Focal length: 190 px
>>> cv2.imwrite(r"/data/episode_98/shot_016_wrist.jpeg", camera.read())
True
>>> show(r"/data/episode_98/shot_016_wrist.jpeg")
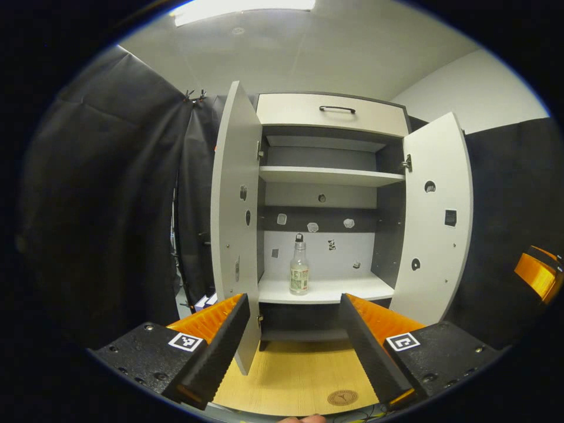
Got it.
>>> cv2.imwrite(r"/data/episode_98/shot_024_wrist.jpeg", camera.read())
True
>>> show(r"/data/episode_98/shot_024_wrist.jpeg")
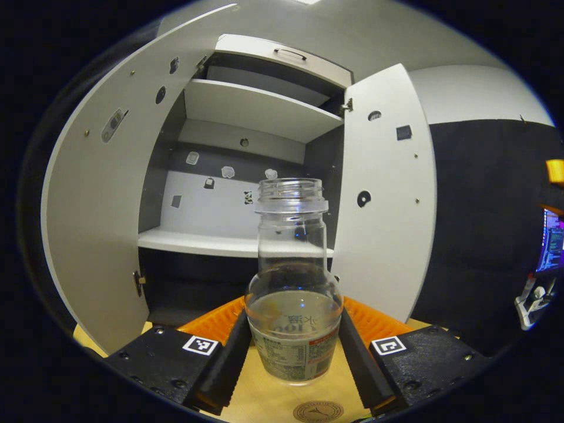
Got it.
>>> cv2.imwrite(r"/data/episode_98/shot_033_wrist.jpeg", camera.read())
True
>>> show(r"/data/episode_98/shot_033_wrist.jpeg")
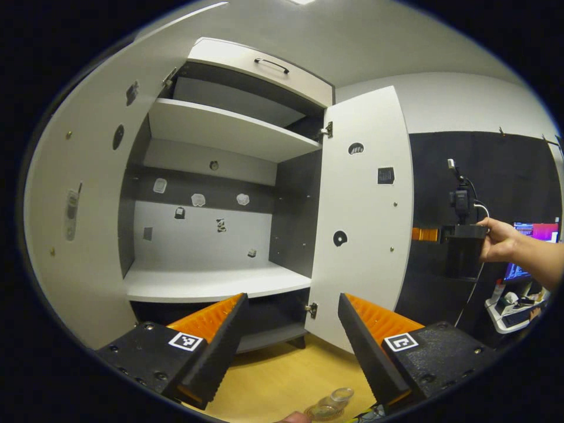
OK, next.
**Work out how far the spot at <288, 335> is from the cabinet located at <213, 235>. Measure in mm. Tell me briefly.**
roughly 419 mm

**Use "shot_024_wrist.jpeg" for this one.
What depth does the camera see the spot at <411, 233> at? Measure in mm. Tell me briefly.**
265 mm, roughly.

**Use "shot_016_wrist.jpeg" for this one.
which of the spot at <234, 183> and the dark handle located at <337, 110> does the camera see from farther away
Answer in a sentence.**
I'd go with the dark handle located at <337, 110>.

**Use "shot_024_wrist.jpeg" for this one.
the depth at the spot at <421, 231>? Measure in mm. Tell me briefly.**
Roughly 247 mm from the viewpoint.

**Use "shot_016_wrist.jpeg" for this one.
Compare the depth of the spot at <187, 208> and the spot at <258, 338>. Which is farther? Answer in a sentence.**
The more distant is the spot at <187, 208>.

